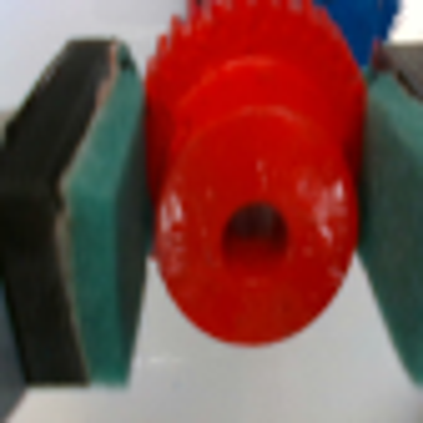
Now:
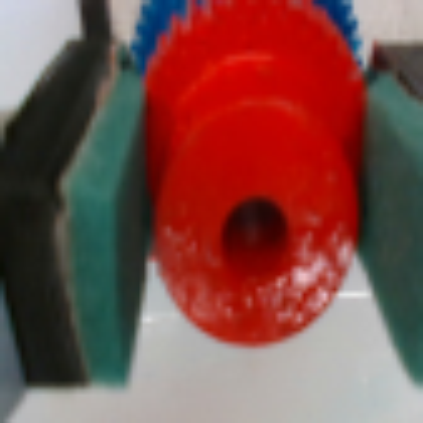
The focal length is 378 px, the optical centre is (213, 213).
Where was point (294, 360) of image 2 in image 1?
[322, 357]
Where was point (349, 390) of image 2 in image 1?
[372, 380]
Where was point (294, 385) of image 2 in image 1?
[321, 381]
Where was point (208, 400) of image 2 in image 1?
[241, 403]
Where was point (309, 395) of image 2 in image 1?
[335, 388]
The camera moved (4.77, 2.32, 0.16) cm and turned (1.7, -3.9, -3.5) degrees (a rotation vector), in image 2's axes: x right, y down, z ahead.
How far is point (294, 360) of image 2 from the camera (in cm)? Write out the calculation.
Same point in image 1: (322, 357)
Lens distortion: too large to triangulate
Depth ≈ 35.5 cm
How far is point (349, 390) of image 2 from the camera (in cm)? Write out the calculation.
Same point in image 1: (372, 380)
Lens distortion: too large to triangulate
Depth ≈ 36.6 cm
